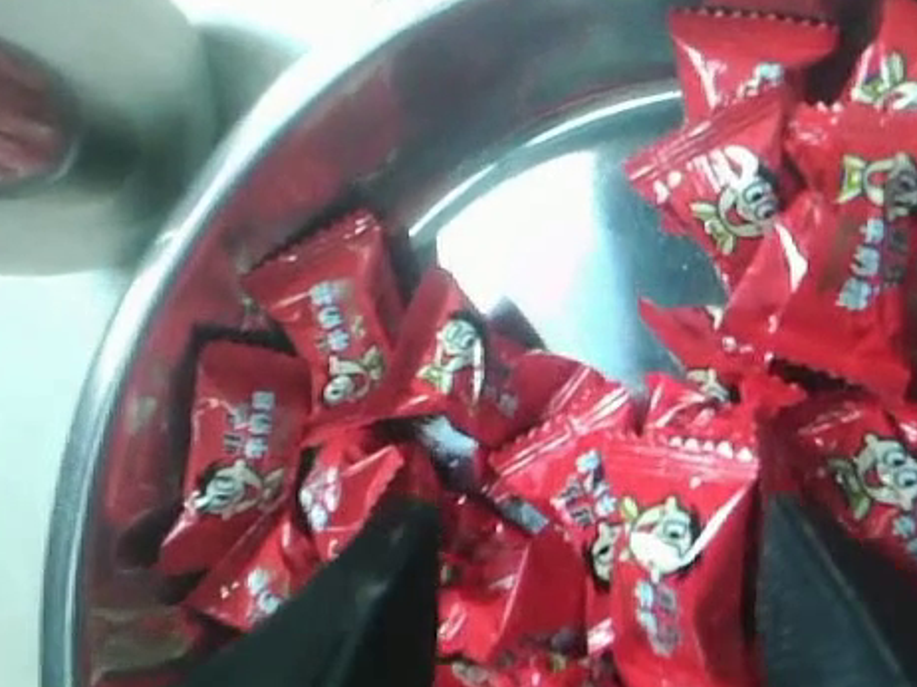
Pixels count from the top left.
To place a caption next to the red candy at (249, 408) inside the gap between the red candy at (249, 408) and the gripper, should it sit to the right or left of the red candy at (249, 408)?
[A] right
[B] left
[A] right
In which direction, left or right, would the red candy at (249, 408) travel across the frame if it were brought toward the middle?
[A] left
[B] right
[B] right
